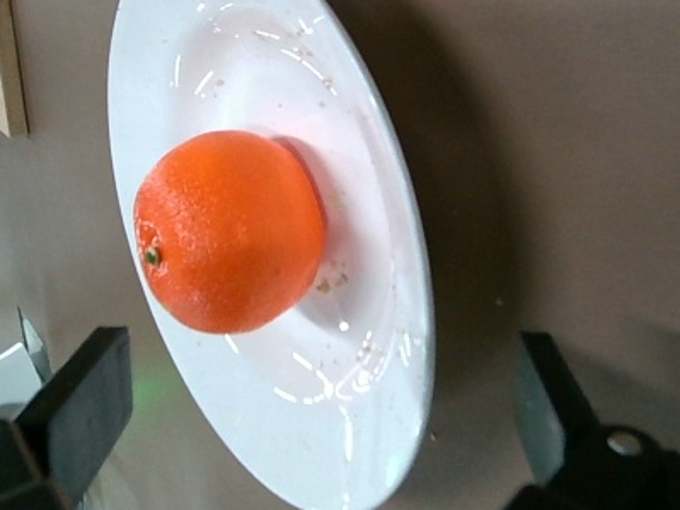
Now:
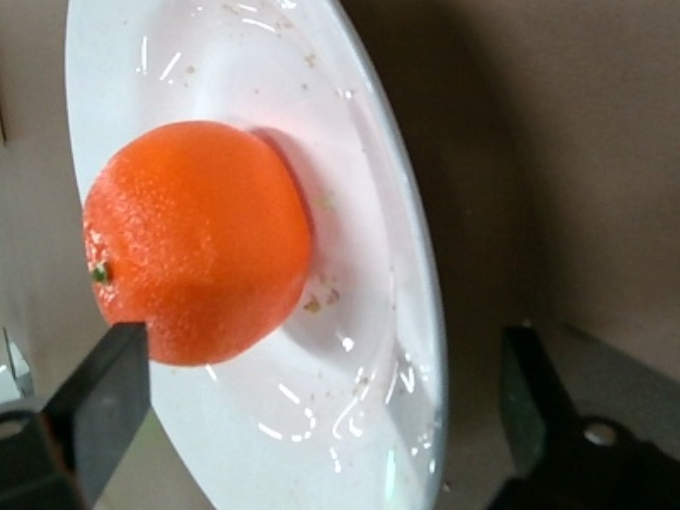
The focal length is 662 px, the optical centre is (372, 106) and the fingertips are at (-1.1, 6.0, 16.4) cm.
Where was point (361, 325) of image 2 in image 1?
[365, 303]
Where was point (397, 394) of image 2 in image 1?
[394, 362]
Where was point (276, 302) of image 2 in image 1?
[296, 283]
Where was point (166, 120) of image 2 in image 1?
[202, 128]
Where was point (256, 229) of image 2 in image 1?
[281, 222]
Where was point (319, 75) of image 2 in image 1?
[334, 96]
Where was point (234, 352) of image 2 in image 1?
[260, 323]
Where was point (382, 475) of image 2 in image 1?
[379, 428]
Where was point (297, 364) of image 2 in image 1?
[309, 336]
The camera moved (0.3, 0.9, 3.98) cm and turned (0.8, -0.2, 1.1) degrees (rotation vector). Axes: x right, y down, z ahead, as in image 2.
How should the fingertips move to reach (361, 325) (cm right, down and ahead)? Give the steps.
Same point in image 1: (365, 303)
Lens distortion: small
Without the rotation = (365, 303) rotated by (-0.8, 0.2, -1.1) degrees = (371, 313)
Shift in y = 313 - 325 = -12 px
Pixels from centre = 313 - 106 = 207 px
Depth = (focal length * move down - pixels from centre * move ahead) / shift = (662 * 0.9 - 207 * 3.98) / (-12) = (595.8 - 823.86) / (-12) = -228.06 / (-12) = 19.0 cm
Right of the camera = (x - centre x) * depth / focal length = (361 - 372) * 19.0 / 662 = -0.3 cm
Down from the camera = (y - centre y) * depth / focal length = (325 - 106) * 19.0 / 662 = 6.3 cm
From the fingertips = (right, down, depth) - fingertips = (-0.3, 6.3, 19.0) - (-1.1, 6.0, 16.4) = (0.8, 0.3, 2.6) cm
Between the fingers? no
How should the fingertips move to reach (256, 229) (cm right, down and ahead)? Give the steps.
Same point in image 1: (281, 222)
Lens distortion: small
Without the rotation = (281, 222) rotated by (-0.8, 0.2, -1.1) degrees = (285, 233)
Shift in x = 285 - 256 = 29 px
Pixels from centre = 285 - 372 = -87 px
Depth = (focal length * move right - pixels from centre * move ahead) / shift = (662 * 0.3 - (-87) * 3.98) / 29 = (198.6 - (-346.26)) / 29 = 544.86 / 29 = 18.8 cm
Right of the camera = (x - centre x) * depth / focal length = (256 - 372) * 18.8 / 662 = -3.3 cm
Down from the camera = (y - centre y) * depth / focal length = (229 - 106) * 18.8 / 662 = 3.5 cm
From the fingertips = (right, down, depth) - fingertips = (-3.3, 3.5, 18.8) - (-1.1, 6.0, 16.4) = (-2.2, -2.5, 2.4) cm
Between the fingers? no
